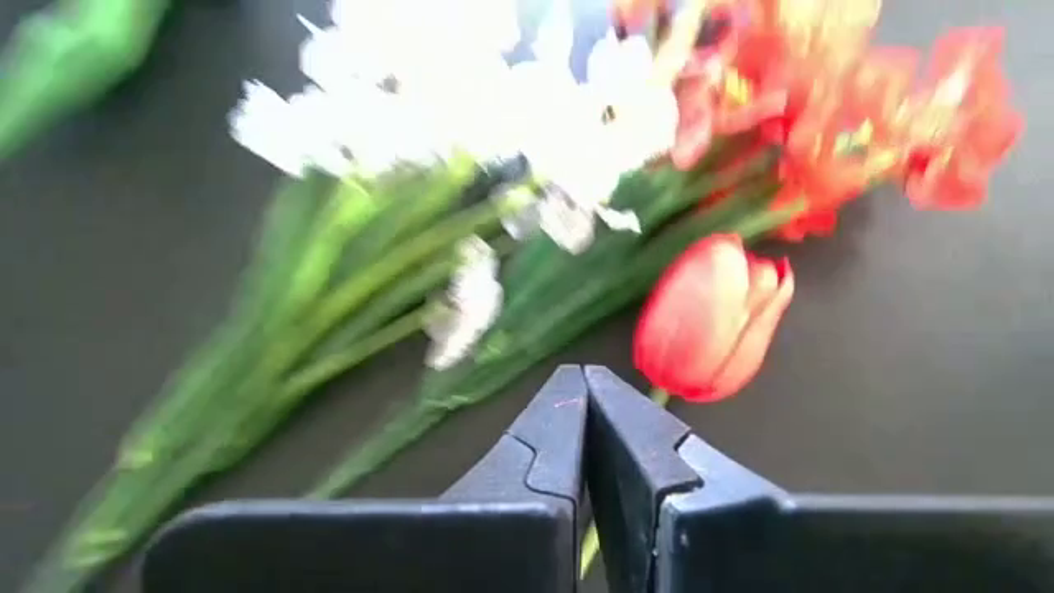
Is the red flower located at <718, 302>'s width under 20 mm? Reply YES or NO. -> NO
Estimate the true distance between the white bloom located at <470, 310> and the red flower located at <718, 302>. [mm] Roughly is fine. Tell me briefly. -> 67 mm
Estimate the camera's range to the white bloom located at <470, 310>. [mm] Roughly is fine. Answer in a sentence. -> That's 151 mm.
